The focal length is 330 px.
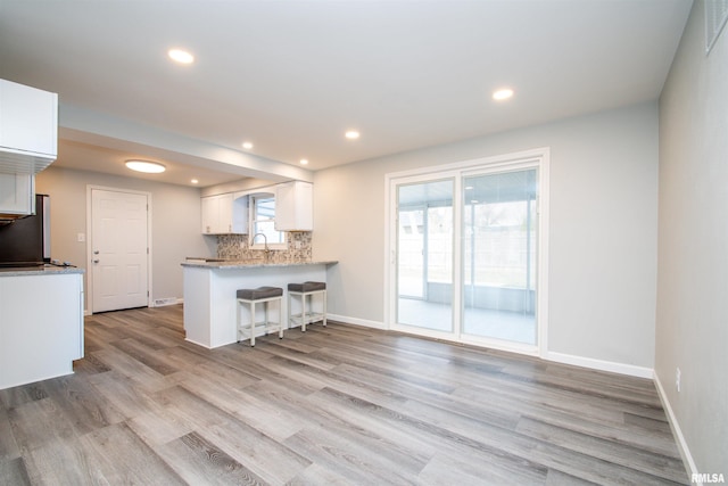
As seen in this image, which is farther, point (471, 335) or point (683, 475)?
point (471, 335)

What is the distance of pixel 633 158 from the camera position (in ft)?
9.77

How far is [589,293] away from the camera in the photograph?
319 cm

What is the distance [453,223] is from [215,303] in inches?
118

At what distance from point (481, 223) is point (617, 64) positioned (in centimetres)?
192

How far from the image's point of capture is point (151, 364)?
10.7 ft

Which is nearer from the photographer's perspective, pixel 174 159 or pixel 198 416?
pixel 198 416

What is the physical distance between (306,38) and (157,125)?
2.31 metres

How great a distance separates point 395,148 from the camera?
4.30 m

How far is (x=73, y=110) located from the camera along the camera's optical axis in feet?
9.86

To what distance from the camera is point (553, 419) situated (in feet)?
7.39

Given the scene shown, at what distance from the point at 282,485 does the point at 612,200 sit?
3448 millimetres

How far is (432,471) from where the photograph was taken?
173 cm

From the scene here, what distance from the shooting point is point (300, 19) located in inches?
74.4

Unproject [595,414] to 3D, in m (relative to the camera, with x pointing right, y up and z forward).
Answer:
(1.61, -1.19, 2.31)

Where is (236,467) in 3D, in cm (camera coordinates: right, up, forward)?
(-68, -119, 176)

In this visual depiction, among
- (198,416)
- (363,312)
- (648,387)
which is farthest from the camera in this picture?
(363,312)

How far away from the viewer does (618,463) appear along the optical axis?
1797 millimetres

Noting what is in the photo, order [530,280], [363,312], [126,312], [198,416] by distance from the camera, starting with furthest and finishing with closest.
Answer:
[126,312] > [363,312] > [530,280] > [198,416]

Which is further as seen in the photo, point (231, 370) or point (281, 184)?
point (281, 184)

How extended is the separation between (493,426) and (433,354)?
4.61ft

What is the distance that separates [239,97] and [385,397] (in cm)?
276

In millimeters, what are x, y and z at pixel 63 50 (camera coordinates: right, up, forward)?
(-1968, 1258, 2172)
